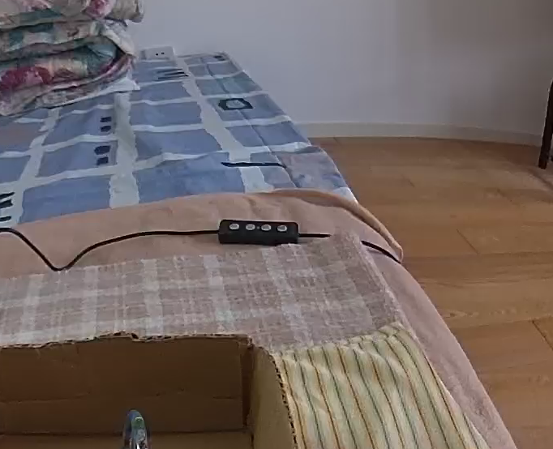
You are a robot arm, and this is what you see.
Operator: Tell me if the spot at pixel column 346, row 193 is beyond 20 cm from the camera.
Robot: yes
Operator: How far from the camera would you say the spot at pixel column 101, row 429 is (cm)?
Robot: Around 23.6 cm.
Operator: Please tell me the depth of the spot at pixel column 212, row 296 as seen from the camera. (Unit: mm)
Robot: The spot at pixel column 212, row 296 sits about 362 mm away.
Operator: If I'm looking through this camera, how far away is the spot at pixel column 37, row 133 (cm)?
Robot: 81.7 cm or so.
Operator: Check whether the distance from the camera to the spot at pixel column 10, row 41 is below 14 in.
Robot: no
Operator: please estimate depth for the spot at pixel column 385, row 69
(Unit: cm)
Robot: The camera is 162.4 cm from the spot at pixel column 385, row 69.
